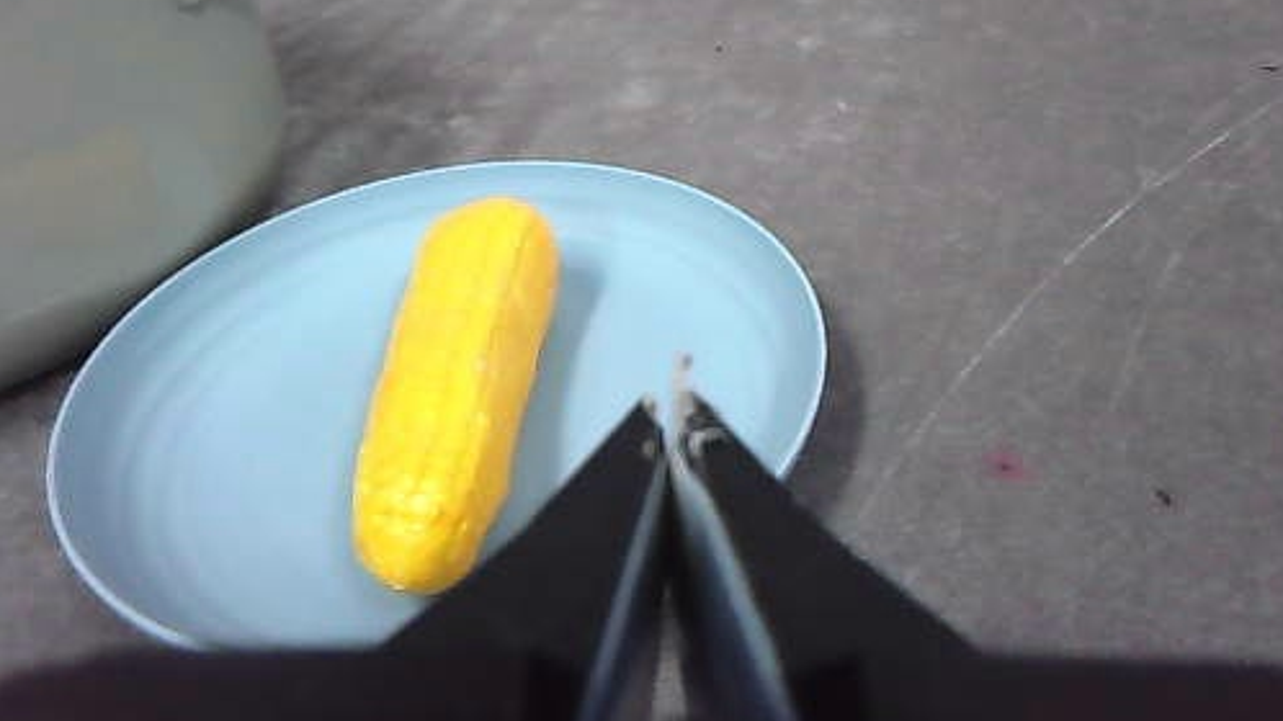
object width the corn - 3.7 cm
